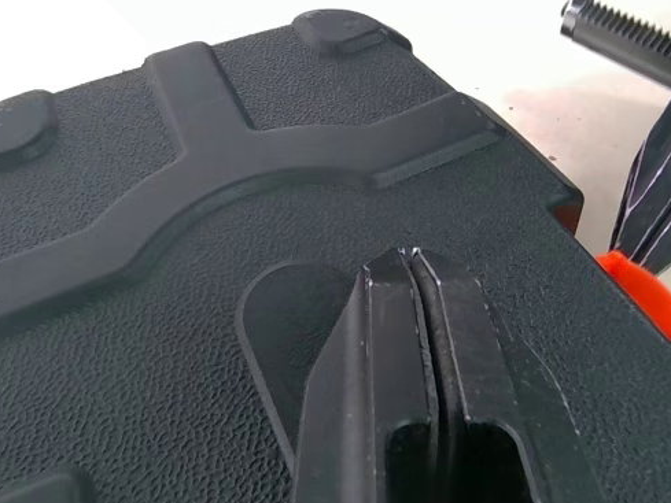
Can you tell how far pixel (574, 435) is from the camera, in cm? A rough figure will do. 6 cm
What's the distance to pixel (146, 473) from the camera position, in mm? 89 mm
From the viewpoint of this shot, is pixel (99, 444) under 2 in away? no
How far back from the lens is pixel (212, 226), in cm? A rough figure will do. 12 cm
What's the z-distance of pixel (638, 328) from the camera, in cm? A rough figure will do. 10 cm
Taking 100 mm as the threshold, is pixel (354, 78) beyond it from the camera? yes
